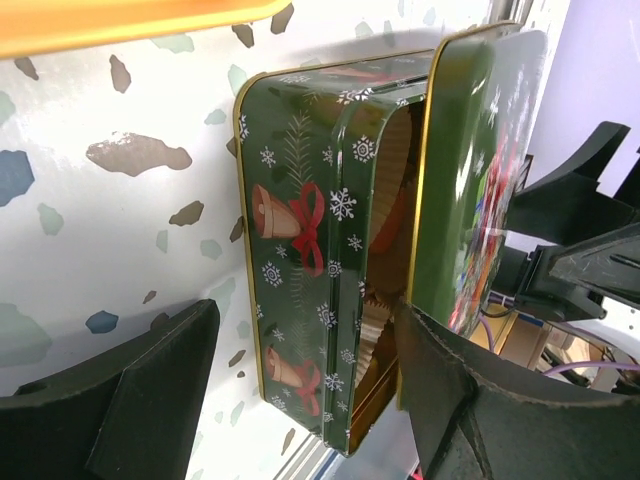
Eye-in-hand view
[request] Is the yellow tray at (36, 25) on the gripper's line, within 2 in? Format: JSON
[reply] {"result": false}
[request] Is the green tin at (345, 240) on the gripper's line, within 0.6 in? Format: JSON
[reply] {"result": false}
